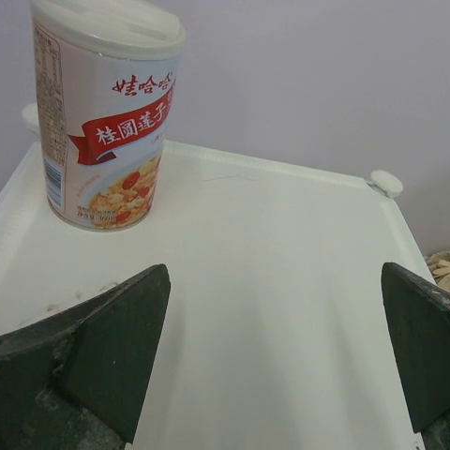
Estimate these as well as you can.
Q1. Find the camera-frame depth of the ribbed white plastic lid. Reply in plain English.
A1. Looking through the camera, the ribbed white plastic lid is about 162 mm away.

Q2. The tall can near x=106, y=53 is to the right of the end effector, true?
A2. no

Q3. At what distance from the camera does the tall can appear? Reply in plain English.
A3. The tall can appears at a camera distance of 156 mm.

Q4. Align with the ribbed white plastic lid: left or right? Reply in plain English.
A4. The ribbed white plastic lid lies to the gripper's left.

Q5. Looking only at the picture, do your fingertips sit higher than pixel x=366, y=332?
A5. Yes.

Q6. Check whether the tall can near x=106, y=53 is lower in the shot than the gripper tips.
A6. No.

